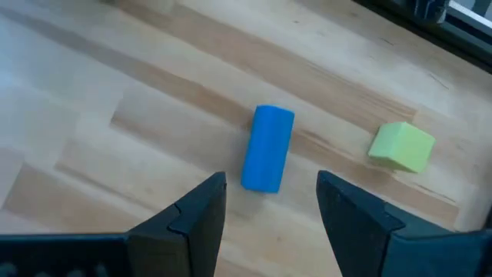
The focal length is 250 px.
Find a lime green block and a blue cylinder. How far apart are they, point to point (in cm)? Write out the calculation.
Lime green block: pixel (400, 149), depth: about 18.7 cm
Blue cylinder: pixel (264, 165), depth: about 18.0 cm
Offset across the image: about 10.4 cm
Depth offset = 18.7 - 18.0 = 0.7 cm
Straight-line distance = sqrt(offset across the image^2 + depth offset^2) = sqrt(10.4^2 + 0.7^2) = 10.4 cm
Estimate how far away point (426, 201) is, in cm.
22.1
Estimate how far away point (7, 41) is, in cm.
19.1
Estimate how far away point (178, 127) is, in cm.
20.2
